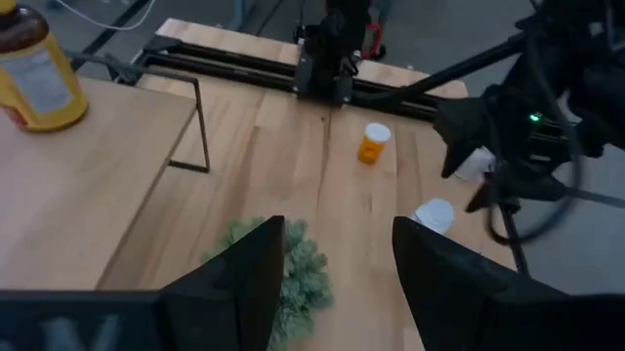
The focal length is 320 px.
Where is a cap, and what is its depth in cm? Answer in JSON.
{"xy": [376, 131], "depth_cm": 55.3}
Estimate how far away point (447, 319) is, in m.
0.073
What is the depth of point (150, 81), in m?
0.627
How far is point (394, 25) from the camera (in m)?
2.807
